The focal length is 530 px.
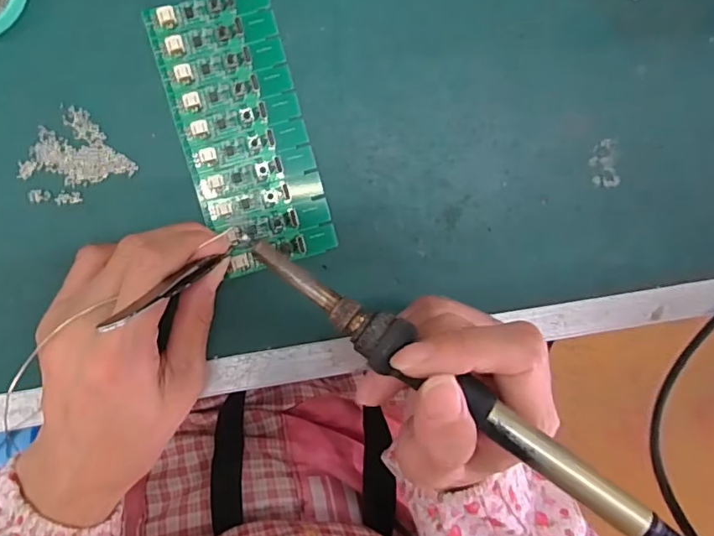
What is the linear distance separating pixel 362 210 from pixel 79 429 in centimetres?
17.0

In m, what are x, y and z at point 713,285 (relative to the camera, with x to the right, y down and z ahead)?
(0.201, 0.009, 0.326)

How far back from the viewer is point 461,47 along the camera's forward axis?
0.937 feet

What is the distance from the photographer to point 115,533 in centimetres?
24.8

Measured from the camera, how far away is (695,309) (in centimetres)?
32.3

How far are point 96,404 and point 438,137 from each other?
0.693 ft

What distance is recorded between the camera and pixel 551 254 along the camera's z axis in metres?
0.308

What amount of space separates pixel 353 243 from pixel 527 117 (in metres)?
0.117

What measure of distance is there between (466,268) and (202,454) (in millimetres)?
245

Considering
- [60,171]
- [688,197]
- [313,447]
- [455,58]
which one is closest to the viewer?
[60,171]

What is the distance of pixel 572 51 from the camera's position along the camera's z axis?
296 millimetres

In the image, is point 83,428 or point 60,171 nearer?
point 83,428

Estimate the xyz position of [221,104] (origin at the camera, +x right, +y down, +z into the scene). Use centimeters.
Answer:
(-7.0, -8.4, 26.2)

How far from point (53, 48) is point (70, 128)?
1.55 inches

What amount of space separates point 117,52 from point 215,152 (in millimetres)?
69

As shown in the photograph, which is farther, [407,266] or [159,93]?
[407,266]

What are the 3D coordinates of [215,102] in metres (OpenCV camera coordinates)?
(-0.073, -0.084, 0.261)

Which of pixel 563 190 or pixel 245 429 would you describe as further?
pixel 245 429

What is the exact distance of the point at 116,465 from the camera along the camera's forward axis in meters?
0.223

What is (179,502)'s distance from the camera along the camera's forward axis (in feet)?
1.237

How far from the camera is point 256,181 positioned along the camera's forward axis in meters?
0.269

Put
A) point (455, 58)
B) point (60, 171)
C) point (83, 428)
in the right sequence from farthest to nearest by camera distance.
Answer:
point (455, 58) → point (60, 171) → point (83, 428)

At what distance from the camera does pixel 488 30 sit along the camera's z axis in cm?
28.7
